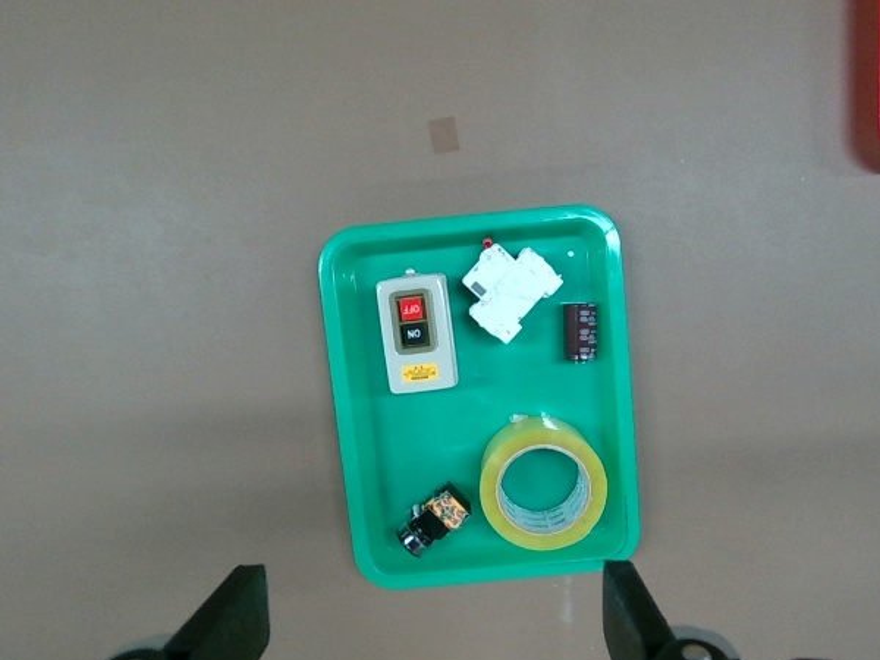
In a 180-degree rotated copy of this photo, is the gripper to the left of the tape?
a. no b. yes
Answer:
a
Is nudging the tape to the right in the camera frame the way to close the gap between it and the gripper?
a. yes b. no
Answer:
b
